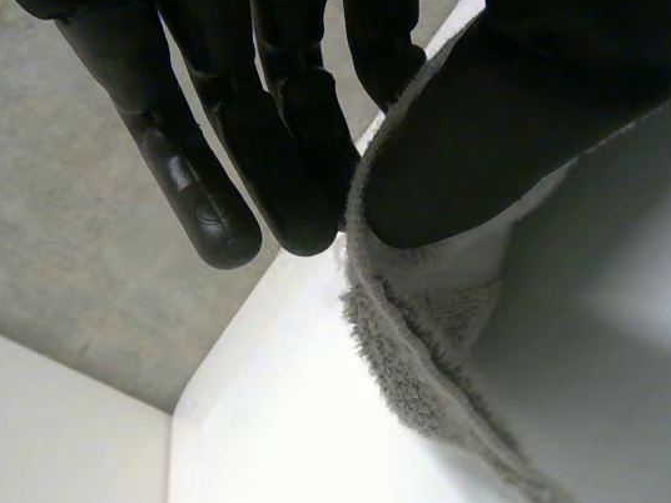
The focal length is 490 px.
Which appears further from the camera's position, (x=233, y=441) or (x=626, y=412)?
(x=233, y=441)

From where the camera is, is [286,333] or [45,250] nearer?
[286,333]

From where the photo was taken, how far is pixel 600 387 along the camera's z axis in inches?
6.88

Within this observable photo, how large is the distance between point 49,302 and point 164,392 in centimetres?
18.5

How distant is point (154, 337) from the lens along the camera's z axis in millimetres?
659

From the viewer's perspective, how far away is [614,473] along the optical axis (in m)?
0.155

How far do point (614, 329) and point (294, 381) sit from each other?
0.894ft

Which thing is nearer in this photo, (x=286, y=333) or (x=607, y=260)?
(x=607, y=260)

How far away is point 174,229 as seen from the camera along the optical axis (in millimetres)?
638

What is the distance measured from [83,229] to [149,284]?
0.102 m

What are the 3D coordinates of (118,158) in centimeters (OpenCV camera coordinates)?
(-26.0, -11.2, 60.3)

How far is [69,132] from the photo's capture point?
1.915ft

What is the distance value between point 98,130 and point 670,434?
0.620m

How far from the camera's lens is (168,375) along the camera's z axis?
673 mm

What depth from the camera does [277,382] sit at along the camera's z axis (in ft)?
1.415

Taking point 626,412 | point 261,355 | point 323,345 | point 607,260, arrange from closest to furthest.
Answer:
point 626,412 → point 607,260 → point 323,345 → point 261,355

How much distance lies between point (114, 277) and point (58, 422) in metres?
0.186

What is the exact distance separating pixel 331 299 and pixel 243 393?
0.138 meters

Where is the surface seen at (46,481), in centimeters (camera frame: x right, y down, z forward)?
(-25.0, 19.9, 43.0)

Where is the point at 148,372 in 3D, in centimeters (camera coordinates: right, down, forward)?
(-25.0, 16.2, 66.5)

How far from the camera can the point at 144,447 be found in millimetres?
559

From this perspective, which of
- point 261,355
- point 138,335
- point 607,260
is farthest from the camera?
point 138,335

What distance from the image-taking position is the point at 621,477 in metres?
0.152
